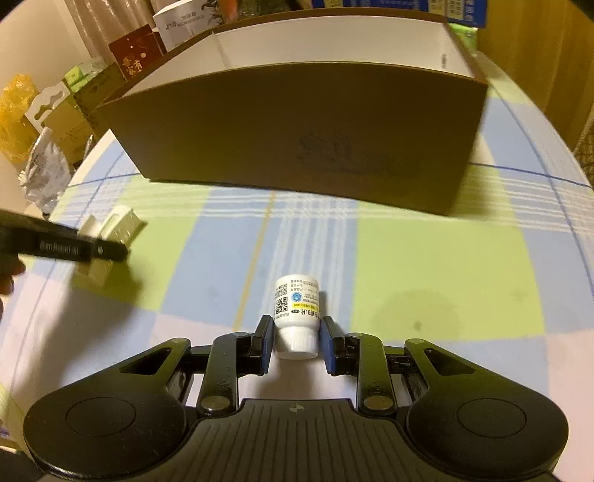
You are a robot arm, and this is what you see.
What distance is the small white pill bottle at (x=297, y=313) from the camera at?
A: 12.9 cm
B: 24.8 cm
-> A: 12.9 cm
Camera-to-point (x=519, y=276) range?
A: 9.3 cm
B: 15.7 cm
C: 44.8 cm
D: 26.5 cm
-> B: 15.7 cm
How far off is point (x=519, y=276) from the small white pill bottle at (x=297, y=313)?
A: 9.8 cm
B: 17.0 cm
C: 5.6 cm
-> B: 17.0 cm
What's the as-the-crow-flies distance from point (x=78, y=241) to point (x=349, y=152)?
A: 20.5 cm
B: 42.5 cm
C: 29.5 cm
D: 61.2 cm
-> A: 20.5 cm
